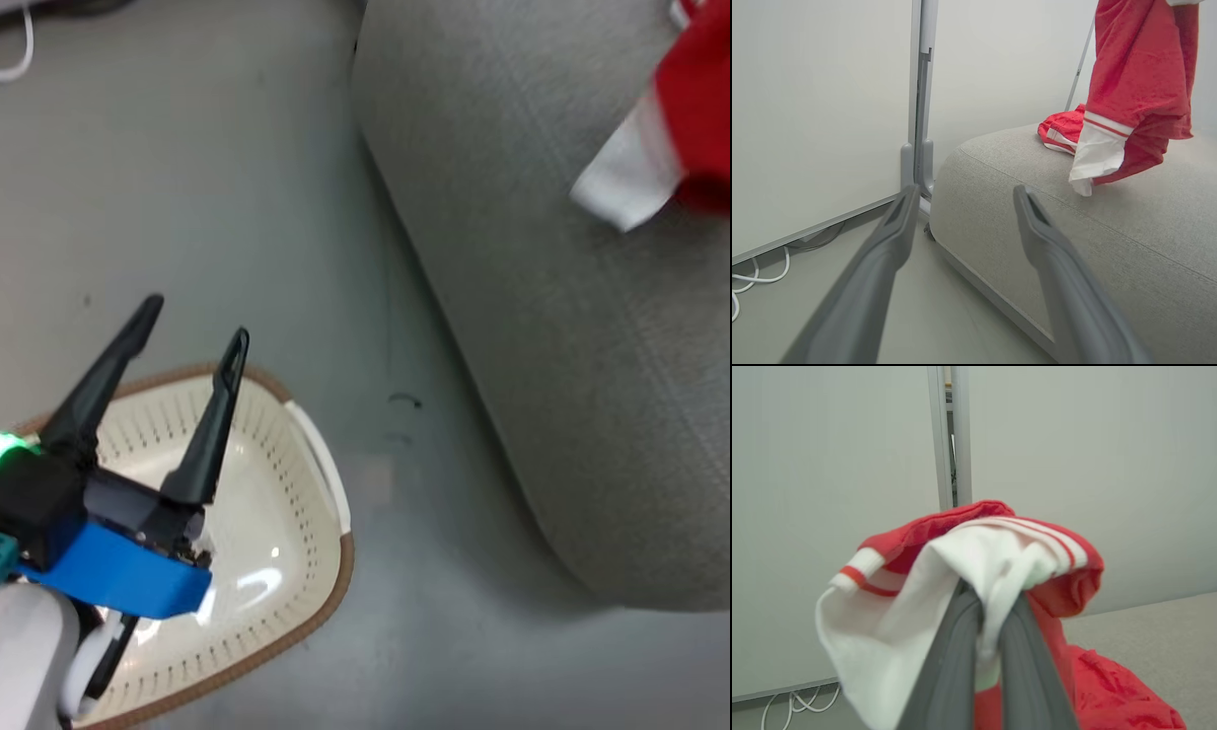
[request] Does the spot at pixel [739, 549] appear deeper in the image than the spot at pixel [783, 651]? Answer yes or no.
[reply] No
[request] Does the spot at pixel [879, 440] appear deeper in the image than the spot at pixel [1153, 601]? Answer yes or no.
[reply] No
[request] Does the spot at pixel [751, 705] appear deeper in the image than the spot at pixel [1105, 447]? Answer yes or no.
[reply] Yes
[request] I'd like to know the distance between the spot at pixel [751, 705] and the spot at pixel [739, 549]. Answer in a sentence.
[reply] Taking depth into account, the spot at pixel [751, 705] and the spot at pixel [739, 549] are 20.5 inches apart.
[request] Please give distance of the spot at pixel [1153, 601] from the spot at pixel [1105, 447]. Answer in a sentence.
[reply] distance from the spot at pixel [1153, 601] to the spot at pixel [1105, 447] is roughly 25.3 inches
